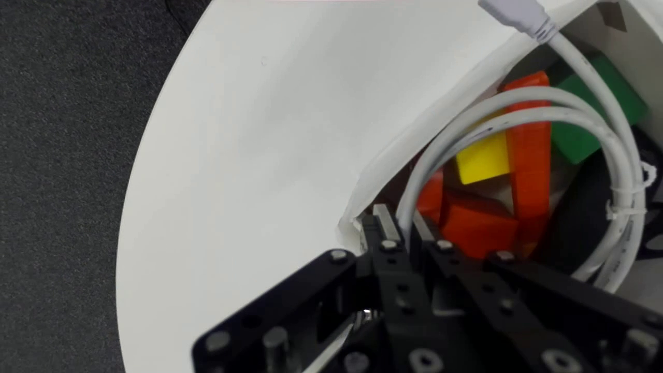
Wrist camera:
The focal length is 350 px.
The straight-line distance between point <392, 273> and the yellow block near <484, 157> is 16.6 centimeters.
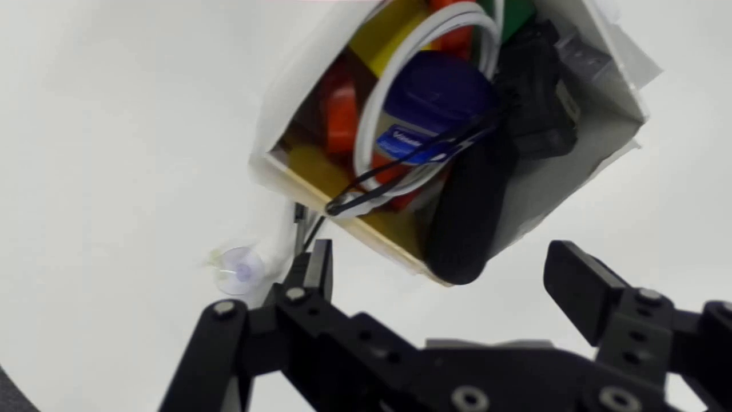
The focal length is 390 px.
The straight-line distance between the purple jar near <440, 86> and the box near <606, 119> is 14.7 centimeters.
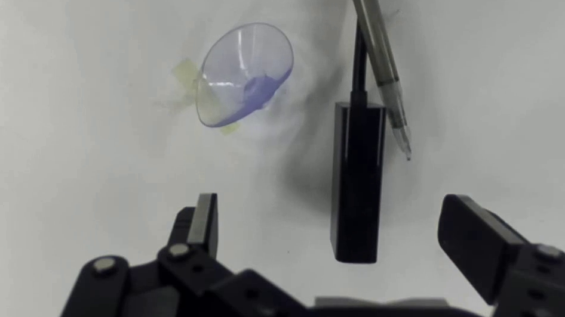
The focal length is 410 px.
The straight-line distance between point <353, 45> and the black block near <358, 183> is 5.6 centimeters.
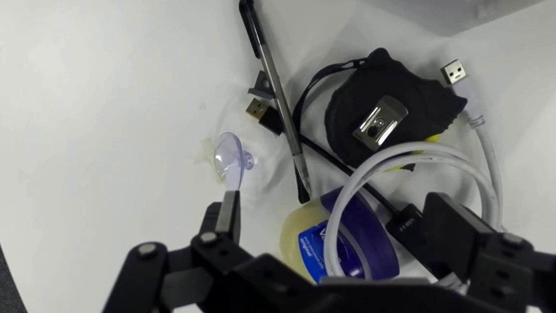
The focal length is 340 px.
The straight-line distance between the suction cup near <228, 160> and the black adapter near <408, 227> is 14.1 centimeters.
